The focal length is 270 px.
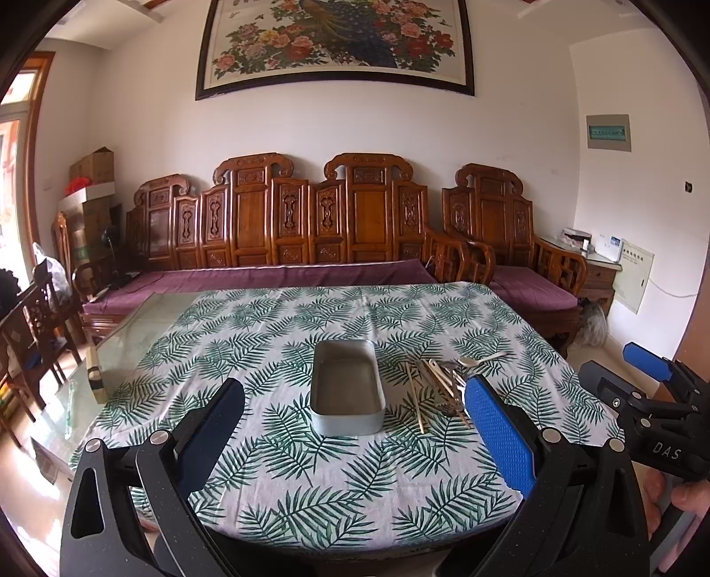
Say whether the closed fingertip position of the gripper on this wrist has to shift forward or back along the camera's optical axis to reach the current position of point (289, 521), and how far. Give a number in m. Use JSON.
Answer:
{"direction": "forward", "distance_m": 0.135}

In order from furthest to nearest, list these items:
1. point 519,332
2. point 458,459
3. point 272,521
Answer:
point 519,332 > point 458,459 > point 272,521

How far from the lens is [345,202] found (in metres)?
1.500

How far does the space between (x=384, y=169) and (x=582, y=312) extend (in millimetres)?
1555

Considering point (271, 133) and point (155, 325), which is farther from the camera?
point (271, 133)

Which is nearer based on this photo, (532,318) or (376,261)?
(532,318)

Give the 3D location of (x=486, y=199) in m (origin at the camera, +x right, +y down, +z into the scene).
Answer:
(0.842, -0.656, 1.512)

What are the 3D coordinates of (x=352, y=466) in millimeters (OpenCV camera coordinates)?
(-4, 245, 356)

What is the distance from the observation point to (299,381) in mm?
528

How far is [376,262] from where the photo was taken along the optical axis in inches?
61.62

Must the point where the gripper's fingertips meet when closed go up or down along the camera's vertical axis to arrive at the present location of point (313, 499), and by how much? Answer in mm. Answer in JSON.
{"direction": "down", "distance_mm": 237}

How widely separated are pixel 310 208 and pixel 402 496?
4.836 ft

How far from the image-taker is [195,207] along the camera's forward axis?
57.07 inches

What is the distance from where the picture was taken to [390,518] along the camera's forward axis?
0.900 feet

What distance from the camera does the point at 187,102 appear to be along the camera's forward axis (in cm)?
119.2

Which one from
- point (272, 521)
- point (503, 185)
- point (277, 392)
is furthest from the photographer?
point (503, 185)

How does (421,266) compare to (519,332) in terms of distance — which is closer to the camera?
(519,332)

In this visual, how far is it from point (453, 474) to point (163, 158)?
2161 mm

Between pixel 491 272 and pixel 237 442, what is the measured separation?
108.6 centimetres

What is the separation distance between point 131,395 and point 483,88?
7.439 ft

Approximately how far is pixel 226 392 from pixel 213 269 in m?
1.620

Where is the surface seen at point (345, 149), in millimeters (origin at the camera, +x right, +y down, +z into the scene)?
(-54, -905, 1437)

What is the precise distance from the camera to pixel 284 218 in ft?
4.927

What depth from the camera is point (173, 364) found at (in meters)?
0.544

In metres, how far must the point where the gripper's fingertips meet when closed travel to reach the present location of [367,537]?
0.291

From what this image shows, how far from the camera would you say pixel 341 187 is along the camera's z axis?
1.481 metres

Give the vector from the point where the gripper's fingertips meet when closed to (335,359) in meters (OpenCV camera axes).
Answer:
(-0.042, 0.089, 0.452)
